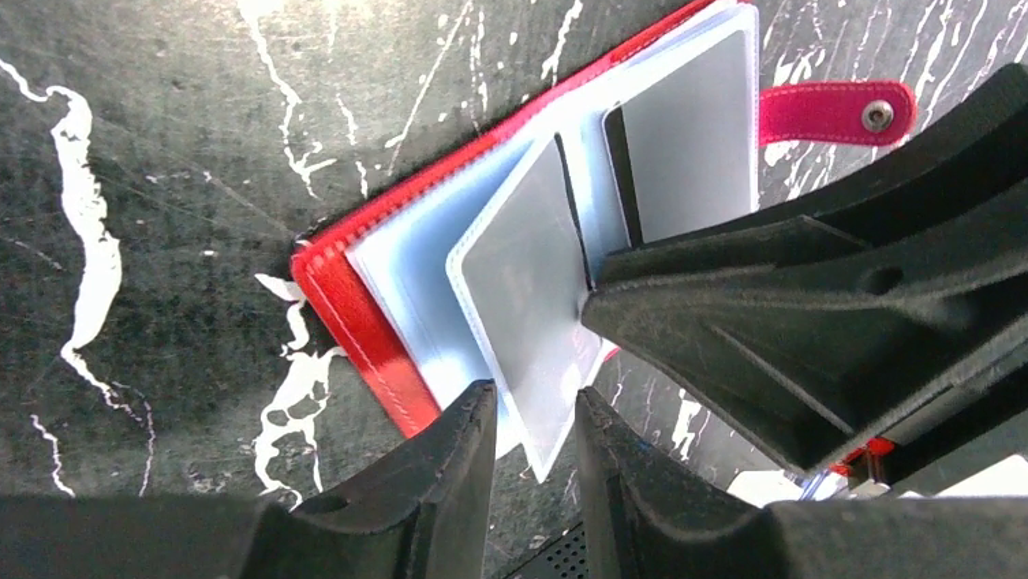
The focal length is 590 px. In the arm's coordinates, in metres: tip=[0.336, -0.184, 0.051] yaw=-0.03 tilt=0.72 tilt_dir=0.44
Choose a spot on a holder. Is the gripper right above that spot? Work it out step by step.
Holder: pixel (362, 325)
Where the gripper would land: (489, 358)
Gap right in the picture ≈ -0.028 m
Gap up in the picture ≈ 0.016 m
Picture right, in the arm's axes = (cos(yaw), sin(yaw)) = (cos(-0.03), sin(-0.03)) = (1.000, -0.030)
Picture up, in the arm's axes = (-sin(yaw), cos(yaw)) = (0.030, 1.000)
Move = gap right × picture right + gap up × picture up = -0.028 × (1.000, -0.030) + 0.016 × (0.030, 1.000) = (-0.028, 0.017) m
Target = tip + move = (0.336, -0.184) + (-0.028, 0.017) = (0.308, -0.167) m
Length of the move = √((-0.028)² + 0.017²) = 0.033 m
Lined up (within 0.02 m)? 0.033 ≥ 0.02, so no
